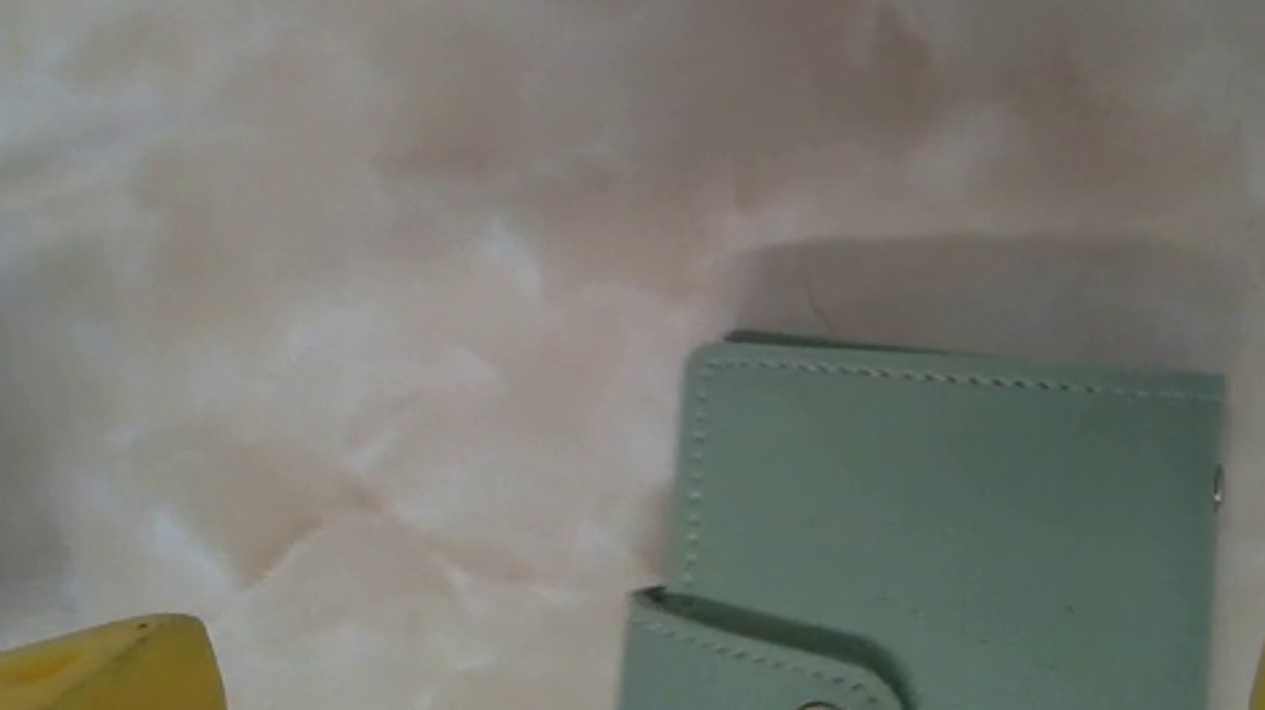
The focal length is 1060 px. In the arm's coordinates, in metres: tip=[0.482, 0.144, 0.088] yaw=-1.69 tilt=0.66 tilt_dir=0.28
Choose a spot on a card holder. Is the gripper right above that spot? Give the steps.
Card holder: at (1001, 502)
Where the gripper would land: (855, 576)
Offset right in the picture ≈ 0.020 m
Offset up in the picture ≈ 0.010 m
Picture right, in the arm's axes = (cos(yaw), sin(yaw)) = (cos(-1.69), sin(-1.69)) = (-0.119, -0.993)
Picture up, in the arm's axes = (-sin(yaw), cos(yaw)) = (0.993, -0.119)
Move = offset right * picture right + offset up * picture up = 0.020 * (-0.119, -0.993) + 0.010 * (0.993, -0.119) = (0.008, -0.021) m
Goal = tip + move = (0.482, 0.144) + (0.008, -0.021) = (0.490, 0.123) m
Distance to move = sqrt(0.008^2 + (-0.021)^2) = 0.022 m
Lined up (within 0.02 m)? 0.022 >= 0.02, so no
